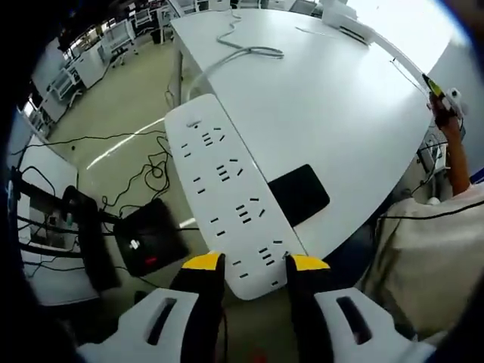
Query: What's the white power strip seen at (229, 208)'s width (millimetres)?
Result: 72 millimetres
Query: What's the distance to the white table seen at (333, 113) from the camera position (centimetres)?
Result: 20.4 centimetres
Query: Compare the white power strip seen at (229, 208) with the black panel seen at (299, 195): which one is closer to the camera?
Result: the white power strip
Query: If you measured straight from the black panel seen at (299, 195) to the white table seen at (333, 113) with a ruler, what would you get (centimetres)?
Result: 14.7 centimetres
